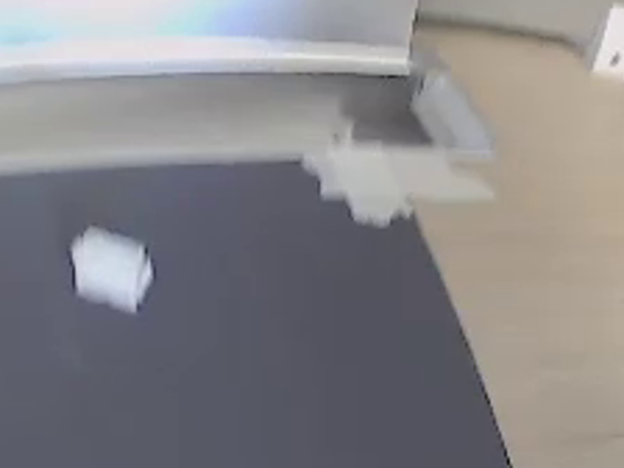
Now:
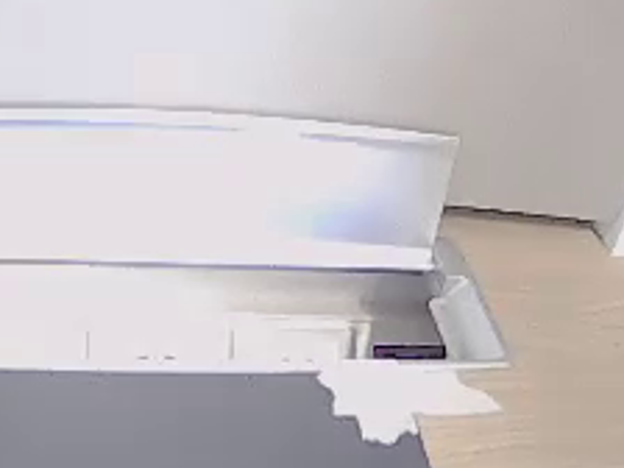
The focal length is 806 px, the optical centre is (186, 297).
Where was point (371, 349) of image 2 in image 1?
[356, 141]
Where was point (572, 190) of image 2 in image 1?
[546, 2]
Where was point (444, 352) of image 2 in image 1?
[431, 143]
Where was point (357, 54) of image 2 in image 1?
out of view
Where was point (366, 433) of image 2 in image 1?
[357, 215]
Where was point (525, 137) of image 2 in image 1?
out of view
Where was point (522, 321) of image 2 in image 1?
[507, 121]
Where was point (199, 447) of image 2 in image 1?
[182, 231]
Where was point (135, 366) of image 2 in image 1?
[111, 160]
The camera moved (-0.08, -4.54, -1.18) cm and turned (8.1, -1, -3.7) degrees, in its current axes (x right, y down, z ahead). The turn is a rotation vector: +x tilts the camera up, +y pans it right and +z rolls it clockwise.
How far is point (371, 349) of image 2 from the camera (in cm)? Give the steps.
Match in image 1: (356, 141)
Lens distortion: too large to triangulate
Estimated depth ~ 41.2 cm
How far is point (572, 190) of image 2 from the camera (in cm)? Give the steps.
Match in image 1: (546, 2)
Lens distortion: too large to triangulate
Estimated depth ~ 47.4 cm
